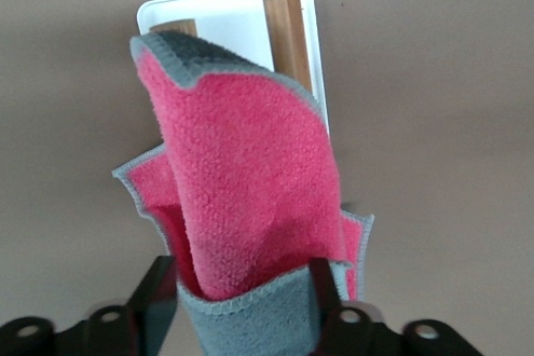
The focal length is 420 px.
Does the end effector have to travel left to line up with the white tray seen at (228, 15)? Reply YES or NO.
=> YES.
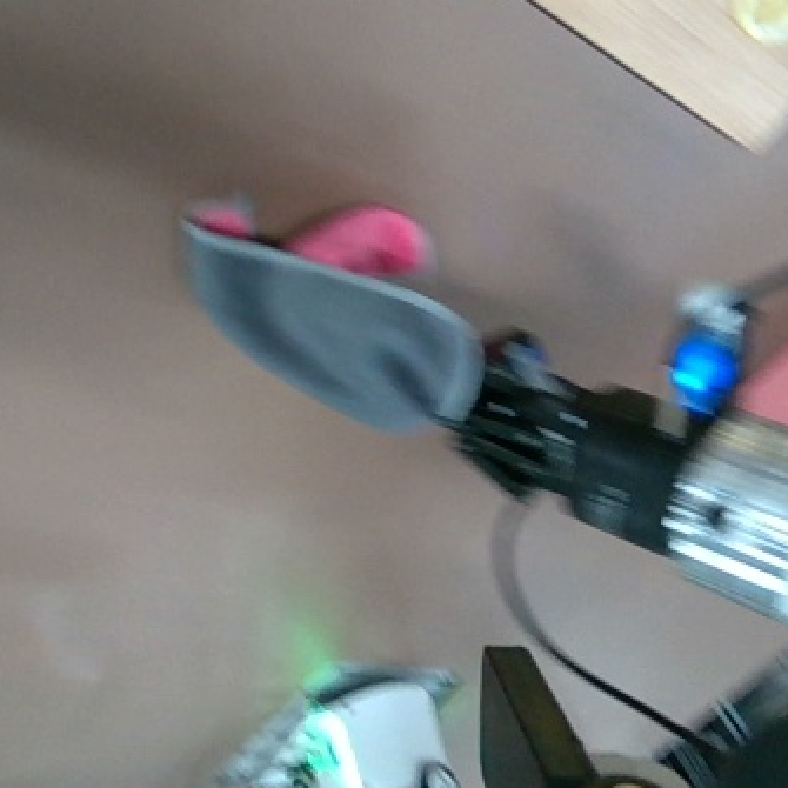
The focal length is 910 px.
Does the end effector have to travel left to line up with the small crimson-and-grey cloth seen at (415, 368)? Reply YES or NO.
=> NO.
